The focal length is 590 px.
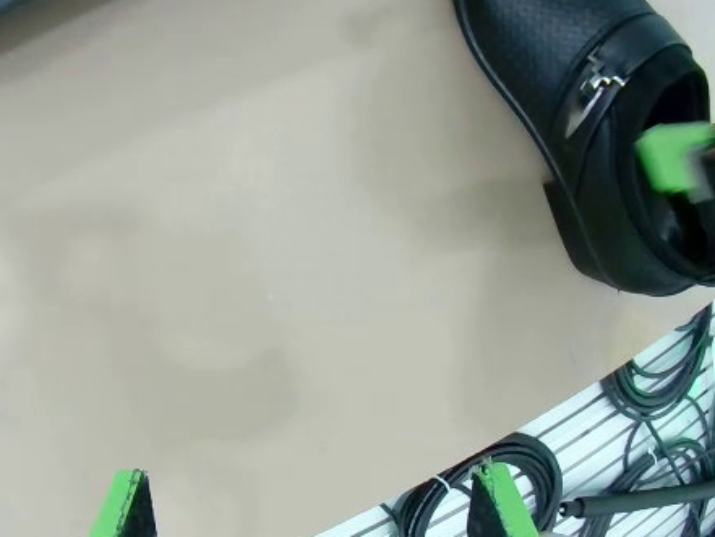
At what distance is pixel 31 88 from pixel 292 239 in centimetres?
14.9

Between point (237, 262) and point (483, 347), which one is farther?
point (483, 347)

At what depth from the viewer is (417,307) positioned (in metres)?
0.315

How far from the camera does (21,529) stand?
0.849ft

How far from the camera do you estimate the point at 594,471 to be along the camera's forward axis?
1.868 ft

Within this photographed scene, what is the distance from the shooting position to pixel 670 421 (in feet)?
1.970

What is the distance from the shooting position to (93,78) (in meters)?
0.248

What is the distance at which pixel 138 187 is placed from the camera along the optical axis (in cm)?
26.1

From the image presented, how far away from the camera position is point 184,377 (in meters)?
0.279

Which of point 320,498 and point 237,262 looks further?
point 320,498

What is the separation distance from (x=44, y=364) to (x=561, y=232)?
294 millimetres

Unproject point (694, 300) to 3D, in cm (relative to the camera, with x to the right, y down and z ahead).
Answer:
(25.3, 1.9, 38.9)

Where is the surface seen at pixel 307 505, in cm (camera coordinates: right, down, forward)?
(-2.7, 13.3, 31.0)

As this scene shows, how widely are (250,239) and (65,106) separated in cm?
11.1

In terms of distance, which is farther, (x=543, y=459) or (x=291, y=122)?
(x=543, y=459)

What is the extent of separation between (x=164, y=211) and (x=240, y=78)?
74 mm

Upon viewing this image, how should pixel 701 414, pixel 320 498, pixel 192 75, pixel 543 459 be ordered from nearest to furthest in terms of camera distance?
pixel 192 75
pixel 320 498
pixel 543 459
pixel 701 414

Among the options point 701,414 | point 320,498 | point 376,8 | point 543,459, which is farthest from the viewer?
point 701,414

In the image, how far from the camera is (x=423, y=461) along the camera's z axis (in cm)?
33.0

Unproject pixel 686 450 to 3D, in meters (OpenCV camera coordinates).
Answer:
(0.408, 0.209, 0.613)

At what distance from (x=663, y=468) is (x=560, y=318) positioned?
15.62 inches

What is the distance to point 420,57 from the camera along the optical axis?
11.73 inches

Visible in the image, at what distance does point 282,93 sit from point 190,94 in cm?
4.5
